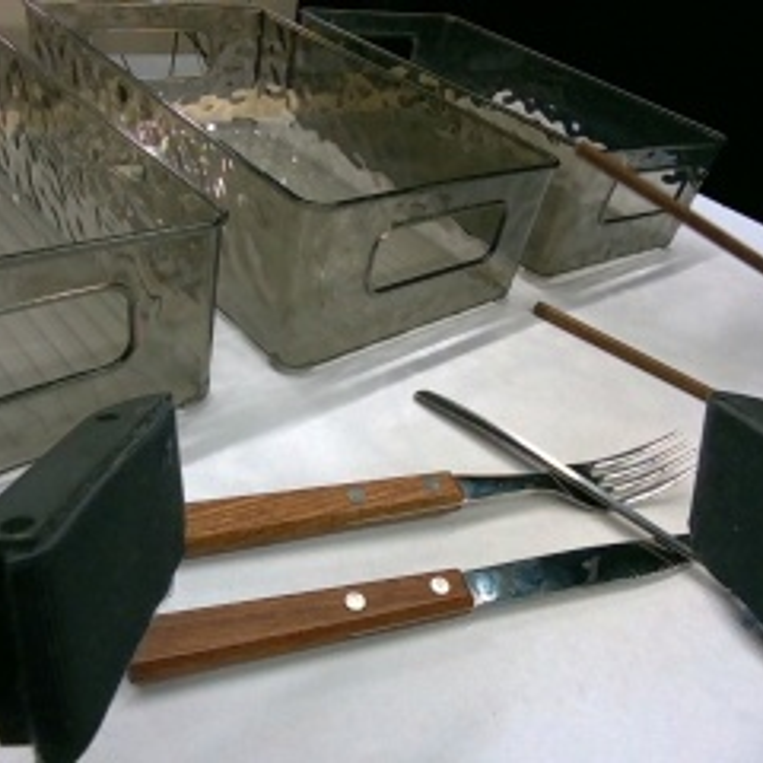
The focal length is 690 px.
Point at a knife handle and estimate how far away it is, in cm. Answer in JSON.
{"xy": [198, 640], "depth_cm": 18.0}
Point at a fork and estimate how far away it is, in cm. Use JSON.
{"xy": [255, 519], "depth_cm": 21.2}
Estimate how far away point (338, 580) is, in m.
0.212
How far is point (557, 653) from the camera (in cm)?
20.7
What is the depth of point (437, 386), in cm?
30.0
